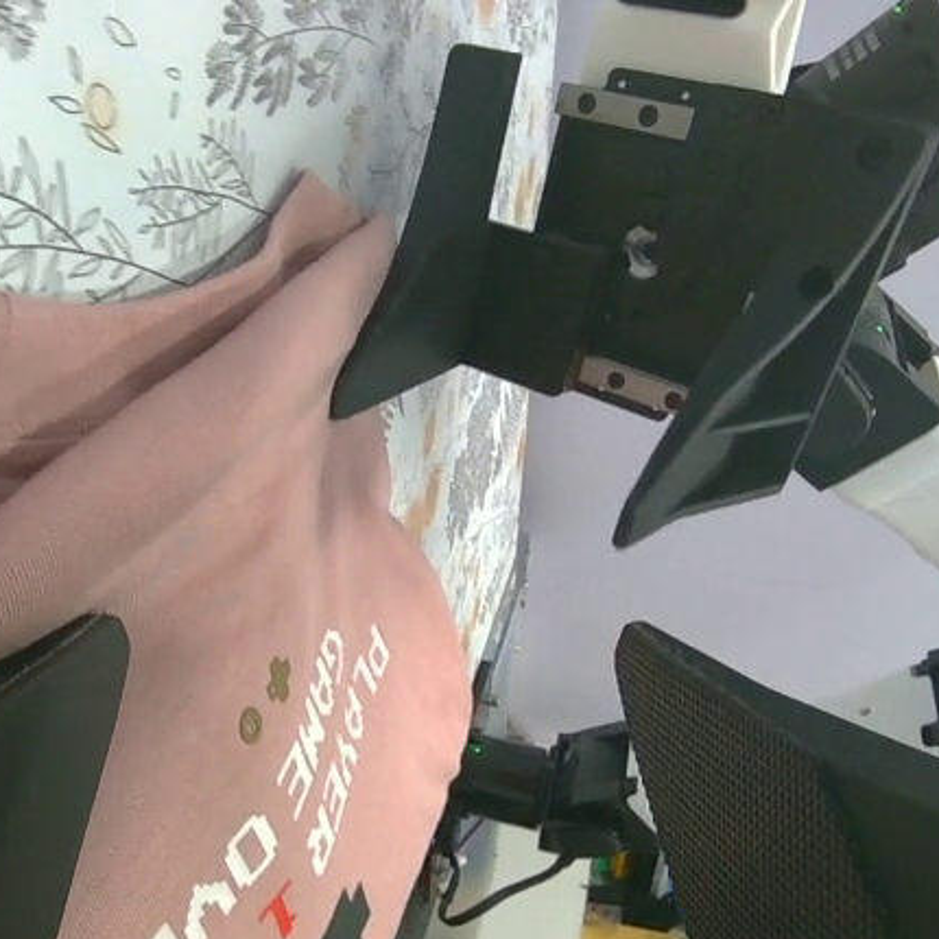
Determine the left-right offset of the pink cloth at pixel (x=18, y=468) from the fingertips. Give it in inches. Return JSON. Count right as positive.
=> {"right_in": -2.2}
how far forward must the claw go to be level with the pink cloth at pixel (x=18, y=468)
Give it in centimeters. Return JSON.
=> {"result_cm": 1.4}
